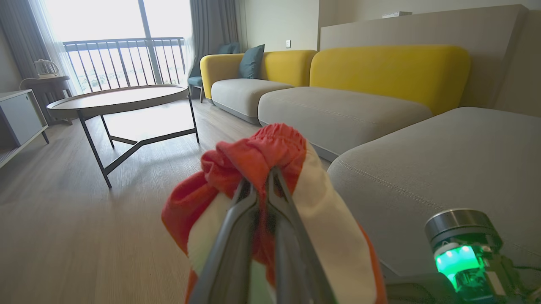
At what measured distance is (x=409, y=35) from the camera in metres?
1.377

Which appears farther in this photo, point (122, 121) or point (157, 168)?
point (122, 121)

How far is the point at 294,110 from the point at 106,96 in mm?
1192

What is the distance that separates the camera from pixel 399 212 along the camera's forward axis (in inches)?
19.38

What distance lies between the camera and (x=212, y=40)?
10.789 feet

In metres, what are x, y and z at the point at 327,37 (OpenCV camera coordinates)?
(0.567, -1.042, 1.983)

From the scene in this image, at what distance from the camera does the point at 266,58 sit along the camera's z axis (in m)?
2.411

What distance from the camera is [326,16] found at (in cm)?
207.2

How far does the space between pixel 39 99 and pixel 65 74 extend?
58.8 centimetres

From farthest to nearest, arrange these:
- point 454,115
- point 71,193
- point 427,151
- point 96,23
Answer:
point 96,23 → point 71,193 → point 454,115 → point 427,151

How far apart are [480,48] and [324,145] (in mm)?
1001

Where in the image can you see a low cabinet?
[17, 118]

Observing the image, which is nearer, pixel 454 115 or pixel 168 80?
pixel 454 115

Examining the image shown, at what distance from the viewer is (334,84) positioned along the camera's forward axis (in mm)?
1677

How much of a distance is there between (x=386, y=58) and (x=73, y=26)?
146.48 inches

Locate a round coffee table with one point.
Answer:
[118, 97]

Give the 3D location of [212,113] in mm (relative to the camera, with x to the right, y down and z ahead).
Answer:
(-658, -371, 2427)

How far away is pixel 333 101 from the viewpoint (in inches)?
48.98

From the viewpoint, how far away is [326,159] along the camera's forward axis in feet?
4.113

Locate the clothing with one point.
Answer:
[258, 152]
